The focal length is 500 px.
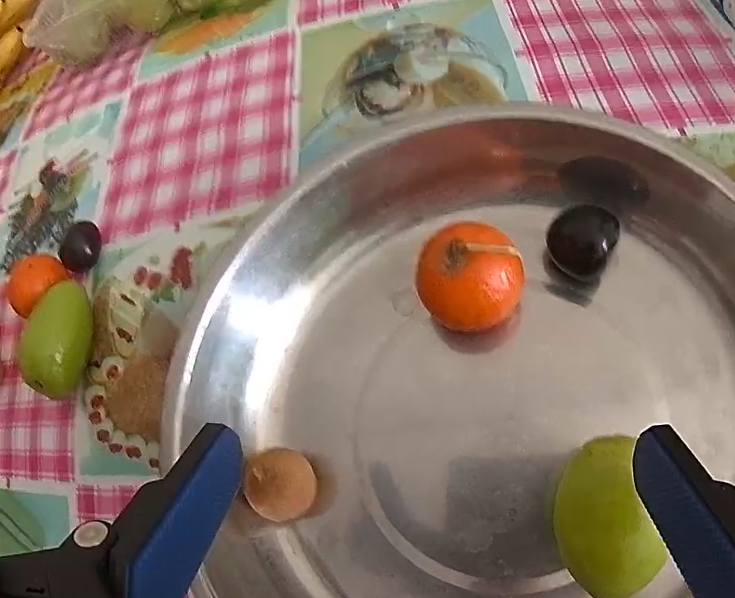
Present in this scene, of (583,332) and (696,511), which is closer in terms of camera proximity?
(696,511)

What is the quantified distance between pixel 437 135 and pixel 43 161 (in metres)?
0.289

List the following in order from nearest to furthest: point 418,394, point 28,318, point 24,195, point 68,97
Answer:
point 418,394 → point 28,318 → point 24,195 → point 68,97

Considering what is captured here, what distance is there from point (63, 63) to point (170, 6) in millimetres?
111

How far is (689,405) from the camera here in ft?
0.472

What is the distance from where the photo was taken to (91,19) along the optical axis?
0.922 ft

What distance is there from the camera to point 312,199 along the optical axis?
0.181 meters

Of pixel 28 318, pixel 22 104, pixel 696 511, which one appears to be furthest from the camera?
pixel 22 104

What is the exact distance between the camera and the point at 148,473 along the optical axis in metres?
0.190

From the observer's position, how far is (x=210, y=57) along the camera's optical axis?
27.8 centimetres

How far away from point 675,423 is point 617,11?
219 mm

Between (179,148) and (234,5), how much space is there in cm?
13.3

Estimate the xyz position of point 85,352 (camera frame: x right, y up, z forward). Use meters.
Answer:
(-0.133, -0.025, 0.207)

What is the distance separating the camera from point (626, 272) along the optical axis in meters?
0.167

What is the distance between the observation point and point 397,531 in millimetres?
158

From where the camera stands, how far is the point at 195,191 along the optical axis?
0.239m

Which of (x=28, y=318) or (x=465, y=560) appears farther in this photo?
(x=28, y=318)

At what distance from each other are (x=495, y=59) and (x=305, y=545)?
0.232 metres

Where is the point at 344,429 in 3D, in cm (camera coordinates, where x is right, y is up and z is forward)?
(-0.9, -4.7, 17.5)

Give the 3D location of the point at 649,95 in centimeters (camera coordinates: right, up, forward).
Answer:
(13.1, 9.8, 19.5)

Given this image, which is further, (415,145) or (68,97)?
(68,97)

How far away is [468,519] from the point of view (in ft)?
0.503

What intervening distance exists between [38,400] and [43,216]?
0.399ft
